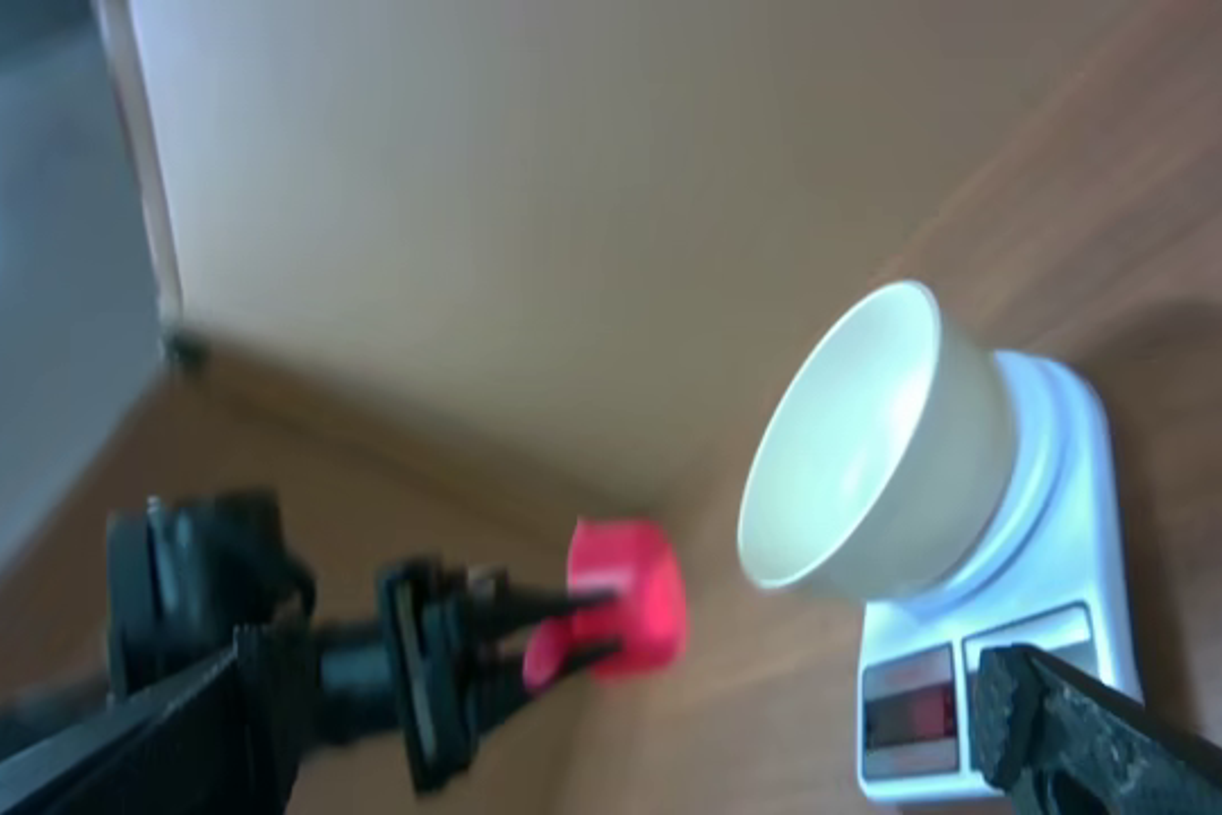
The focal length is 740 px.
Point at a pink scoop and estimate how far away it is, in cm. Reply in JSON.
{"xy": [621, 555], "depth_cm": 37.7}
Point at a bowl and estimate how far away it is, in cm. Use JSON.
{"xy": [858, 472], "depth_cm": 43.5}
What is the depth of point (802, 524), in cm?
42.4
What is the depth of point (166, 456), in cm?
100.2
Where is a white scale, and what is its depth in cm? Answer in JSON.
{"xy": [1035, 592], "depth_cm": 30.4}
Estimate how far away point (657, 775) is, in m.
0.660
